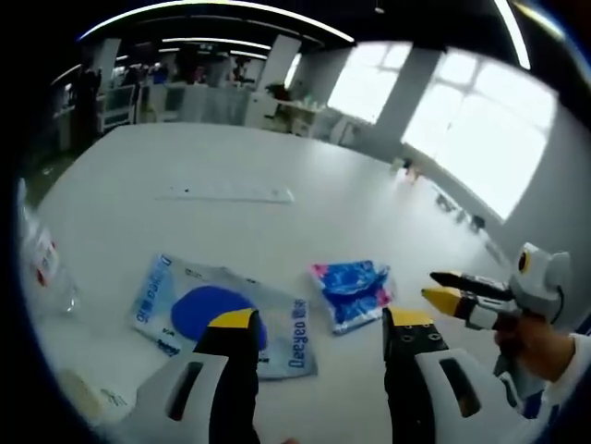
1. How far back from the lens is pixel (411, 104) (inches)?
83.0 inches
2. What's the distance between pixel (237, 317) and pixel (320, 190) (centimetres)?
46.1 centimetres
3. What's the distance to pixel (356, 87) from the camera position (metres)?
2.966 metres
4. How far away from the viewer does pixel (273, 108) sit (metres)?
3.078 metres
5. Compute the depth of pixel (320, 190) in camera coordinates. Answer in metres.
0.526 metres
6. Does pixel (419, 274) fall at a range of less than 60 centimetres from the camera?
Yes
